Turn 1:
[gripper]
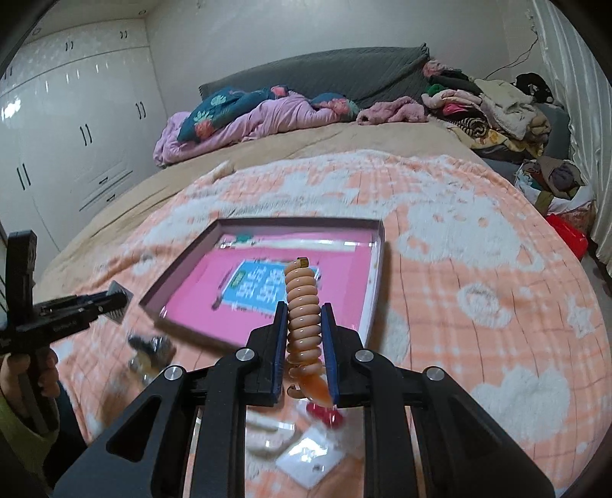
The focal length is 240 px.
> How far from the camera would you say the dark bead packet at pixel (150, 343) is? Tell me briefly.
Roughly 9.3 inches from the viewpoint.
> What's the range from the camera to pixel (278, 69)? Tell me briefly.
63.5 inches or so.
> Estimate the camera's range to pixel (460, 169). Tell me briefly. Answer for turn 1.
19.9 inches from the camera.
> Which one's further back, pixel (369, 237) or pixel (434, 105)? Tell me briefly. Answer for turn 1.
Pixel (434, 105) is further away.
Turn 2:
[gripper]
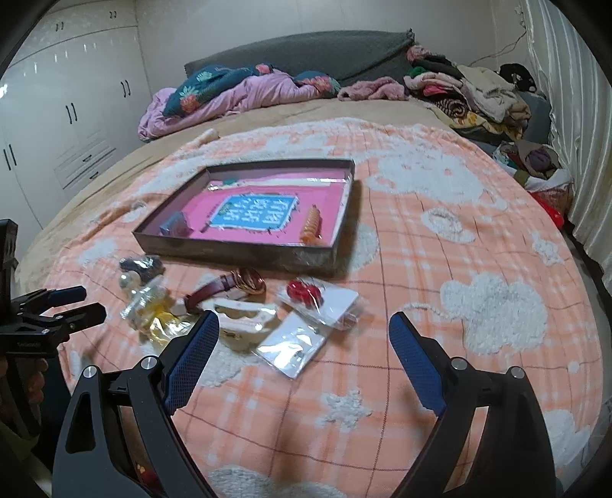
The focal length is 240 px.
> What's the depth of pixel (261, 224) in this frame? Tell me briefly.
It's about 12.5 inches away.
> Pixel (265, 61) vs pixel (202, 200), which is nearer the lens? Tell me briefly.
Looks like pixel (202, 200).
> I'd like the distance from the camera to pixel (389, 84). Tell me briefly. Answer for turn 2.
Somewhere near 43.7 inches.
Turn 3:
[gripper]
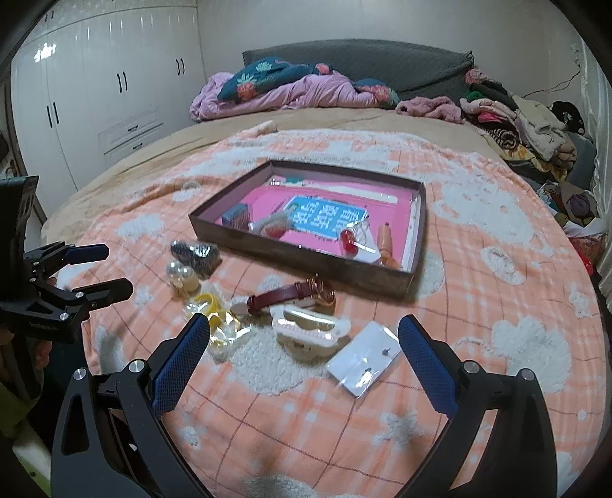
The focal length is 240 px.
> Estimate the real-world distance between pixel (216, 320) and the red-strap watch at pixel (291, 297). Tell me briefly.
I get 3.3 inches.
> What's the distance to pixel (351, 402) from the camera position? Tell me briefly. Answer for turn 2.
Pixel (351, 402) sits about 5.8 inches away.
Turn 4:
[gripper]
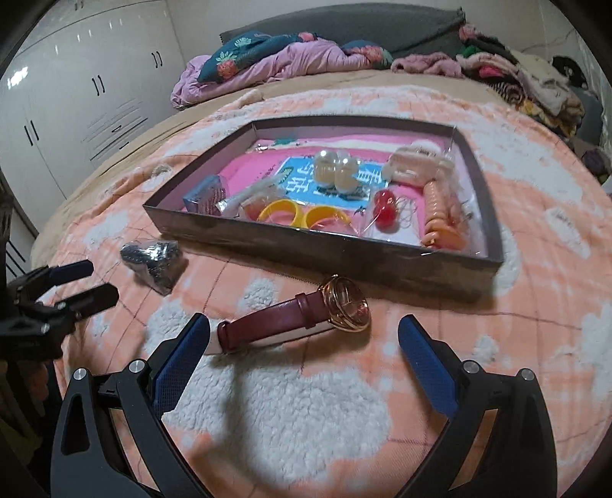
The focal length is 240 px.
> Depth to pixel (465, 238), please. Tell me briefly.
It's about 5.0 inches away.
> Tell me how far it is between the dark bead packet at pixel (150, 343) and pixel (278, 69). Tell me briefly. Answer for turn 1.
Estimated: 87.1 inches.
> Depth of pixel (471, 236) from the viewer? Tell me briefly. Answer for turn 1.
About 12.1 inches from the camera.
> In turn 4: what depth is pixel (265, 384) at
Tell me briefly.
I'd say 4.6 inches.
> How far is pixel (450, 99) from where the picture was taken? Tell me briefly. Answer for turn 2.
Around 40.8 inches.
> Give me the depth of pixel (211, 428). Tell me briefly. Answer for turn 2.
It's about 5.5 inches away.
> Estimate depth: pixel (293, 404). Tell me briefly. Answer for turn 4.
4.2 inches, roughly.
